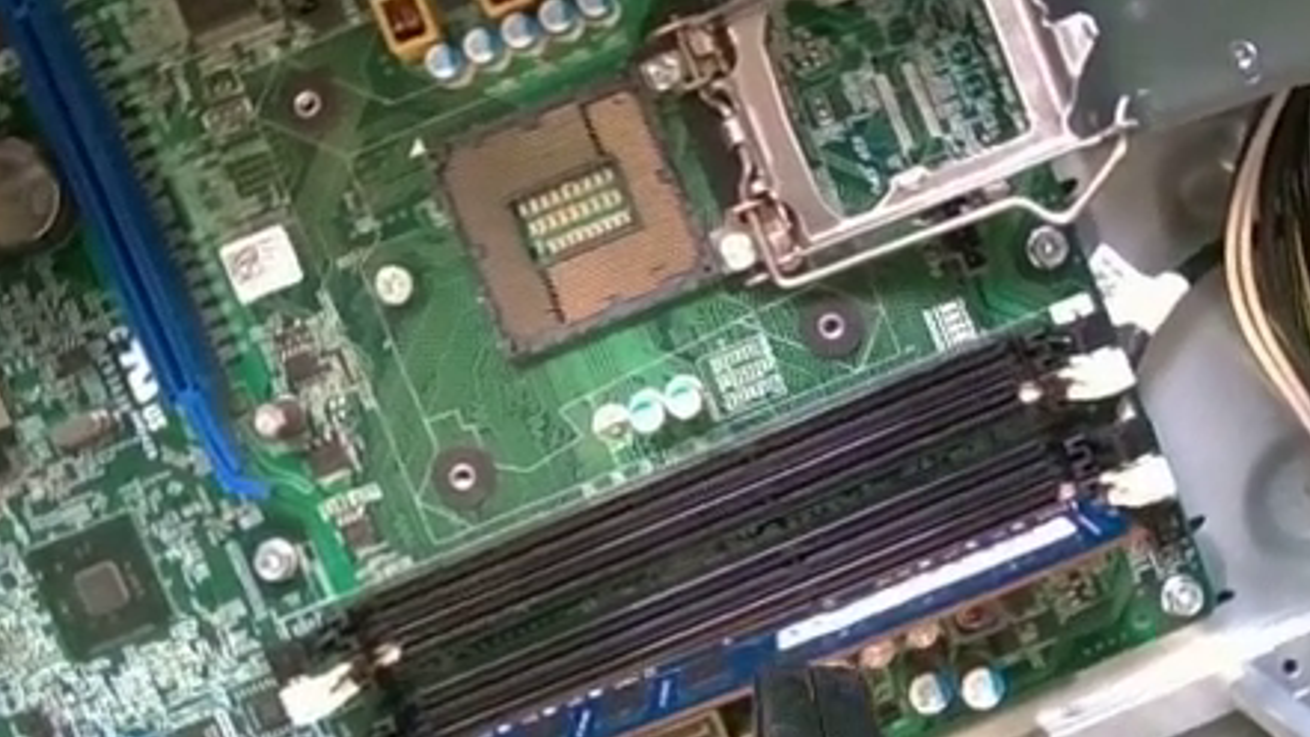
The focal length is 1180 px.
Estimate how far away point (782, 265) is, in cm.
21.4
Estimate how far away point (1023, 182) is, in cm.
20.7
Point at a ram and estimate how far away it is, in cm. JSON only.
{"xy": [966, 572], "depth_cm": 19.5}
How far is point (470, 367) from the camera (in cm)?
22.0
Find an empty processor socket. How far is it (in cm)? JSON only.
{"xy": [583, 209], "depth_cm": 21.8}
